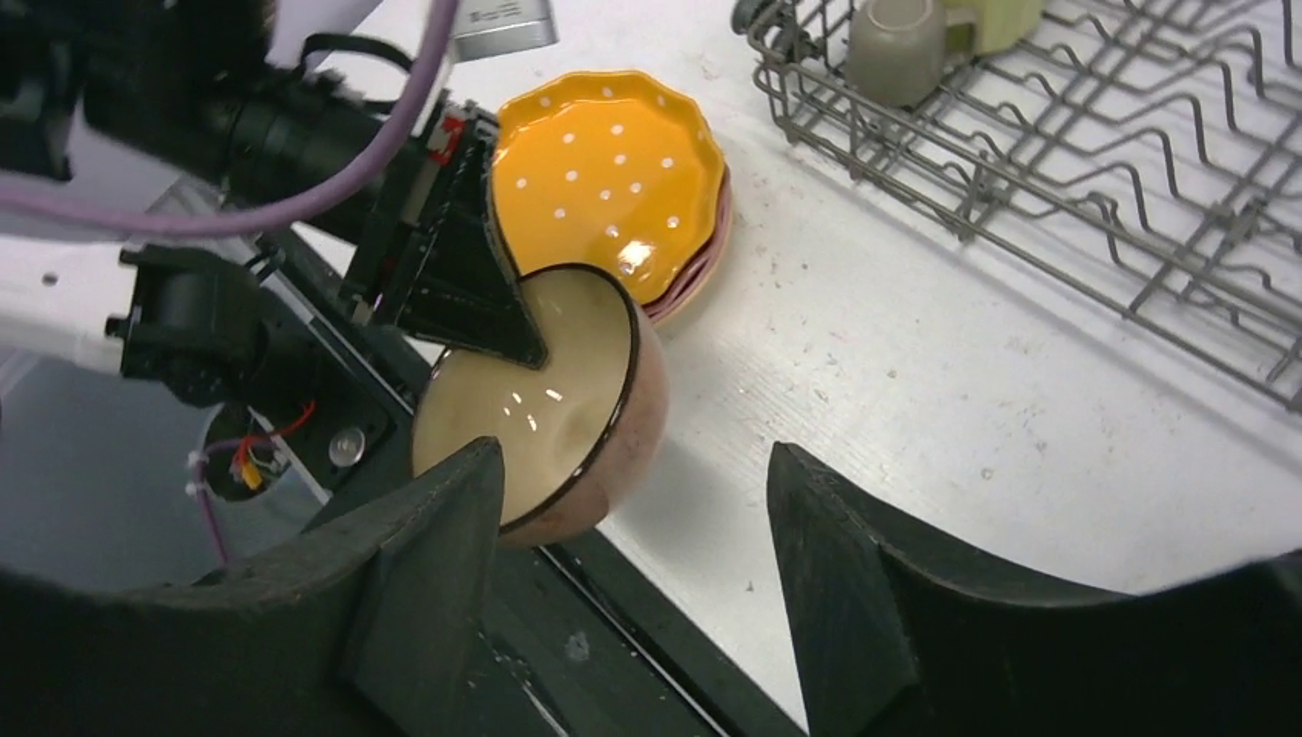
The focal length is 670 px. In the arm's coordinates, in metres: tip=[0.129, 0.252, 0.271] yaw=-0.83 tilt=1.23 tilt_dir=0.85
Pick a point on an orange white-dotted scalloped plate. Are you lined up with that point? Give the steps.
Orange white-dotted scalloped plate: at (608, 165)
Where the gripper would land if lowered vertically: (764, 549)
Offset right in the picture ≈ -0.086 m
Offset up in the picture ≈ 0.254 m
Picture right, in the arm's axes = (cos(yaw), sin(yaw)) = (cos(-0.83), sin(-0.83)) = (0.675, -0.738)
Picture up, in the arm's axes = (-sin(yaw), cos(yaw)) = (0.738, 0.675)
Move = offset right · picture right + offset up · picture up = -0.086 · (0.675, -0.738) + 0.254 · (0.738, 0.675) = (0.129, 0.235) m
Target = tip + move = (0.129, 0.252) + (0.129, 0.235) = (0.258, 0.487) m
Length of the move = √(0.129² + 0.235²) = 0.268 m
Lined up (within 0.02 m)? 0.268 ≥ 0.02, so no
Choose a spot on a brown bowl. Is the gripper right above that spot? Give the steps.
Brown bowl: at (576, 413)
Where the gripper would land if lowered vertically: (764, 549)
Offset right in the picture ≈ -0.076 m
Offset up in the picture ≈ 0.056 m
Picture right, in the arm's axes = (cos(yaw), sin(yaw)) = (cos(-0.83), sin(-0.83)) = (0.675, -0.738)
Picture up, in the arm's axes = (-sin(yaw), cos(yaw)) = (0.738, 0.675)
Move = offset right · picture right + offset up · picture up = -0.076 · (0.675, -0.738) + 0.056 · (0.738, 0.675) = (-0.010, 0.094) m
Target = tip + move = (0.129, 0.252) + (-0.010, 0.094) = (0.119, 0.346) m
Length of the move = √((-0.010)² + 0.094²) = 0.095 m
Lined up (within 0.02 m)? 0.095 ≥ 0.02, so no
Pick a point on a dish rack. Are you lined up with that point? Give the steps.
Dish rack: at (1097, 152)
Where the gripper would land if lowered vertically: (764, 549)
Offset right in the picture ≈ 0.225 m
Offset up in the picture ≈ 0.240 m
Picture right, in the arm's axes = (cos(yaw), sin(yaw)) = (cos(-0.83), sin(-0.83)) = (0.675, -0.738)
Picture up, in the arm's axes = (-sin(yaw), cos(yaw)) = (0.738, 0.675)
Move = offset right · picture right + offset up · picture up = 0.225 · (0.675, -0.738) + 0.240 · (0.738, 0.675) = (0.329, -0.004) m
Target = tip + move = (0.129, 0.252) + (0.329, -0.004) = (0.458, 0.248) m
Length of the move = √(0.329² + (-0.004)²) = 0.329 m
Lined up (within 0.02 m)? 0.329 ≥ 0.02, so no
